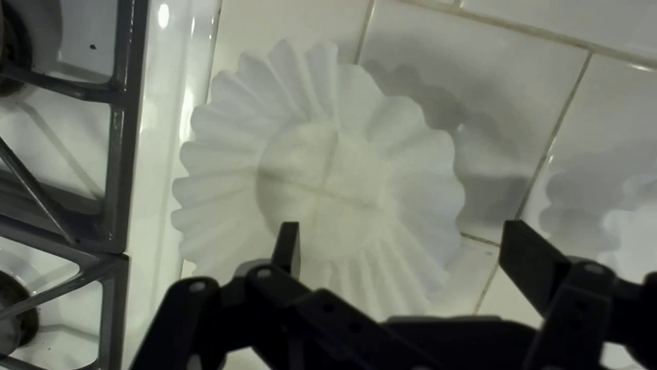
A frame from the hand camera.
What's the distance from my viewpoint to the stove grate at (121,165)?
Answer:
24.7 centimetres
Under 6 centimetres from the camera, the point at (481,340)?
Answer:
no
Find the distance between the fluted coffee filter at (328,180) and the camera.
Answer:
22.7 centimetres
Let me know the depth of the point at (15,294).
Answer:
32.3 centimetres
